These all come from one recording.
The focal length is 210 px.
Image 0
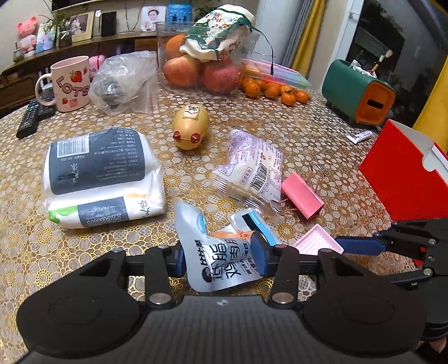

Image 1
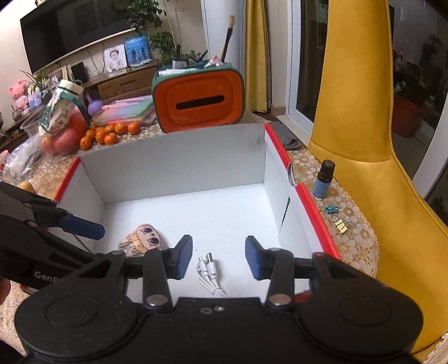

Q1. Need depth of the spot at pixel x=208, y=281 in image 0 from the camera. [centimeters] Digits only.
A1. 11.6

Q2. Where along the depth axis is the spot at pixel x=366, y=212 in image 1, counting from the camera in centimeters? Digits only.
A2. 32.9

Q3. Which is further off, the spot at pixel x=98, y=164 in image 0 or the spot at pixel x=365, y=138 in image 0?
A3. spot at pixel x=365, y=138 in image 0

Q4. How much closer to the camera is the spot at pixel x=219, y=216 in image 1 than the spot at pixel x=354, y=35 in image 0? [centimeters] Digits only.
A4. 70.7

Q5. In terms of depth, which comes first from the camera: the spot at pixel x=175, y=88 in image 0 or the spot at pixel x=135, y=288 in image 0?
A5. spot at pixel x=135, y=288 in image 0

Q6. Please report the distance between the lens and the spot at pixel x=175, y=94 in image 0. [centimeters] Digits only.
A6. 39.7

